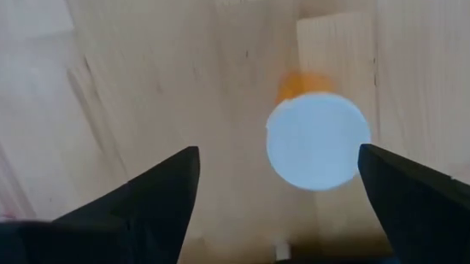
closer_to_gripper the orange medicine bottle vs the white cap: The white cap.
